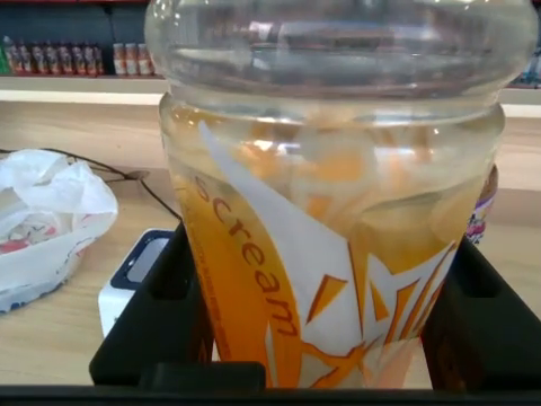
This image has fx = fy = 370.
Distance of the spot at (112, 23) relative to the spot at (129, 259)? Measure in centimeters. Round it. Around 220cm
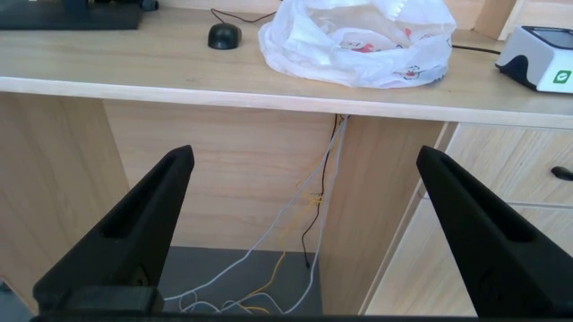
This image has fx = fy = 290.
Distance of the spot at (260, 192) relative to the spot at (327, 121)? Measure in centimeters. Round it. Around 37cm
